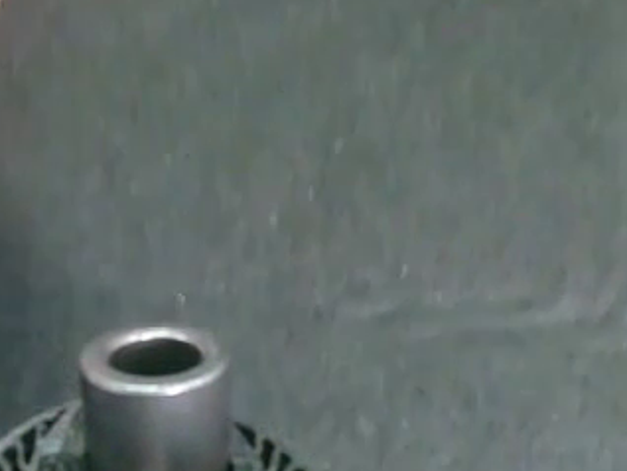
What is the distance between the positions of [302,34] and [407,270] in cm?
6.5

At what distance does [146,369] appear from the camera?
0.387 ft

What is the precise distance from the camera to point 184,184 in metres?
0.213

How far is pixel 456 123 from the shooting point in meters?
0.228

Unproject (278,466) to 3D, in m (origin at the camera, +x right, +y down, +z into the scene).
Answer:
(-0.004, 0.030, 0.113)

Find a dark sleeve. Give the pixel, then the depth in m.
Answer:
(152, 410), 0.103 m

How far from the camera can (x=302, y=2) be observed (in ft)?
0.757

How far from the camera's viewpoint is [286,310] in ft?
0.682

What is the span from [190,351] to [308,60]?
0.416 ft

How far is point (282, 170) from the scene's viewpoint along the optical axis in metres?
0.218

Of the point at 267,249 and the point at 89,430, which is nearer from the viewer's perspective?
the point at 89,430

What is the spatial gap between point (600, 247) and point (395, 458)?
72 millimetres

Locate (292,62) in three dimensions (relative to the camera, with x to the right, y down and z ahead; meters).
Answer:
(-0.005, -0.043, 0.226)

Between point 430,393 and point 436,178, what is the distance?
2.07 inches

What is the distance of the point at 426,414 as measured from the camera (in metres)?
0.206

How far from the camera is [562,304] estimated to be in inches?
8.60

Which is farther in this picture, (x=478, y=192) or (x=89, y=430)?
(x=478, y=192)
